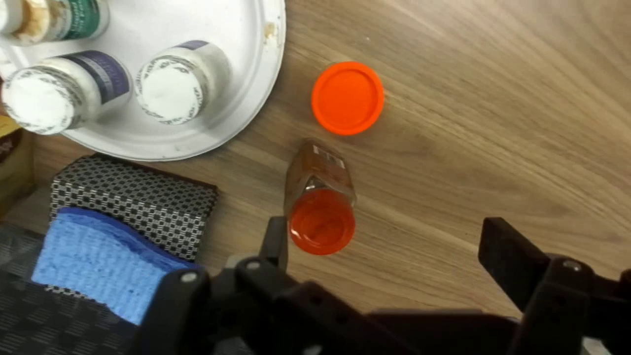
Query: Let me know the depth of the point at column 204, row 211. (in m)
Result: 0.291
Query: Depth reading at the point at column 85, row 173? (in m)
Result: 0.280
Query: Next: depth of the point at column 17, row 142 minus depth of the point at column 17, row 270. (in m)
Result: -0.216
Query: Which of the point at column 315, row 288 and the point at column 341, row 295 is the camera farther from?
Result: point at column 341, row 295
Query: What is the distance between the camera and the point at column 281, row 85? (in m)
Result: 0.302
